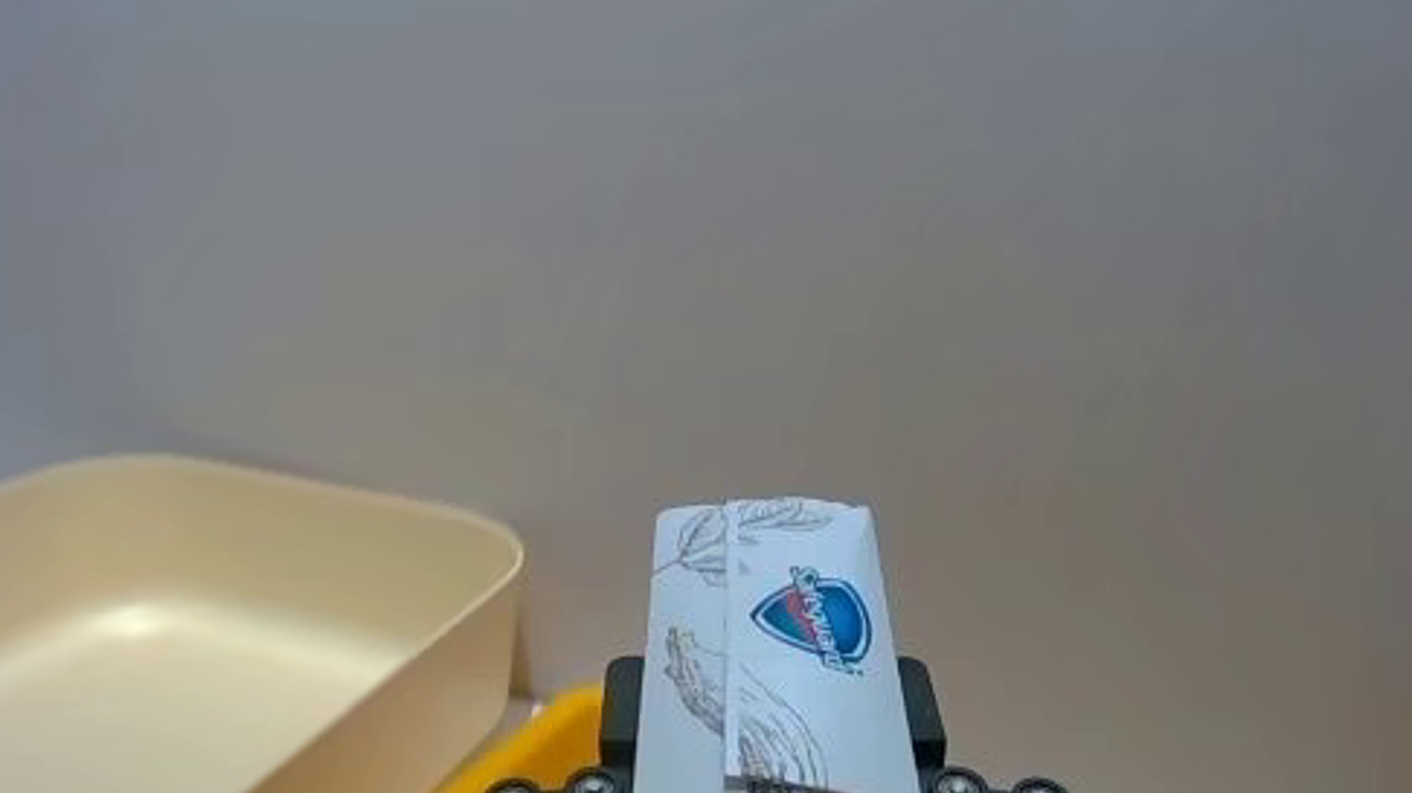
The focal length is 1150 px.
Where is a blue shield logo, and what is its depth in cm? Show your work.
Position in the image: (820, 617)
Edges: (778, 591), (869, 642)
Apparent size = sqrt((869 - 778)^2 + (642 - 591)^2) = 104 px
Actual size: about 1.4 cm
Depth = focal length * actual size / apparent size = 1150 * 1.4 / 104 = 15.5 cm
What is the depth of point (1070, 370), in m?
0.377
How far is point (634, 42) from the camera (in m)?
0.402
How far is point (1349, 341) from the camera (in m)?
0.343
